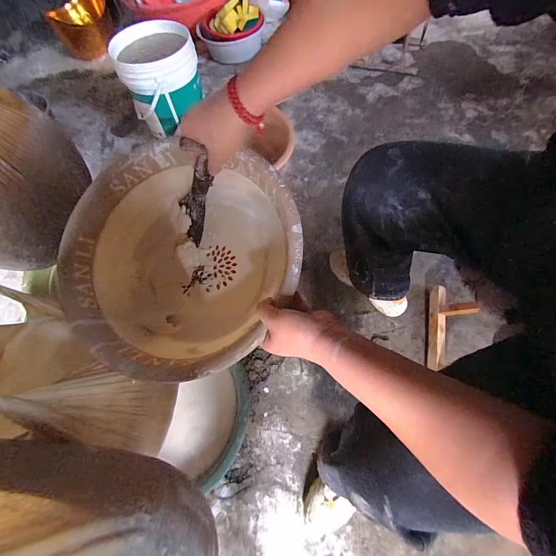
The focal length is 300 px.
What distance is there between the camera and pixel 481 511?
27.2cm

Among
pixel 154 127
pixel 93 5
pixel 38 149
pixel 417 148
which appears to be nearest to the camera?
pixel 417 148

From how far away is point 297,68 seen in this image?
0.330m

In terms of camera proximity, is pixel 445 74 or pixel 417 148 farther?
pixel 445 74

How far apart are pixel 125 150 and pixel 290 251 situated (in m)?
1.324

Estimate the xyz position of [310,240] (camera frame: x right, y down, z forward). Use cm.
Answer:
(11.5, -13.2, 104.2)

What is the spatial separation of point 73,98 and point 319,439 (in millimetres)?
1951

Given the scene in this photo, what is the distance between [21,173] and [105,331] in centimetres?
34.7

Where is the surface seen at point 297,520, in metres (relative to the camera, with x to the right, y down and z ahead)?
(0.048, 0.592, 0.730)

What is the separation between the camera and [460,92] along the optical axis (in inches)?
51.41

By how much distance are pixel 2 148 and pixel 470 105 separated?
1.613 meters

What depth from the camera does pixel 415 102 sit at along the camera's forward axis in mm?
1334

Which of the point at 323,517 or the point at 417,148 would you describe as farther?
the point at 323,517

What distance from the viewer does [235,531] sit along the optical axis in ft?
2.387

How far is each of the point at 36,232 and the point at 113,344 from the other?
0.330 meters

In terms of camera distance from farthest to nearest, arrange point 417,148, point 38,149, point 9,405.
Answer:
point 38,149 → point 417,148 → point 9,405

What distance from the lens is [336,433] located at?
834mm

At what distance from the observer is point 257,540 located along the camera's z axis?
0.715m

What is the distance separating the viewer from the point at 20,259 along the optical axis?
603 mm

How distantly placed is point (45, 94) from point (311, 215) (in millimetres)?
1572

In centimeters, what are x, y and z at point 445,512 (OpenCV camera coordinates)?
(19.4, 27.3, 34.8)

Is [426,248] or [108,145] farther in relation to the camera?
[108,145]

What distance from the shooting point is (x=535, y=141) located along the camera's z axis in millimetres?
1204
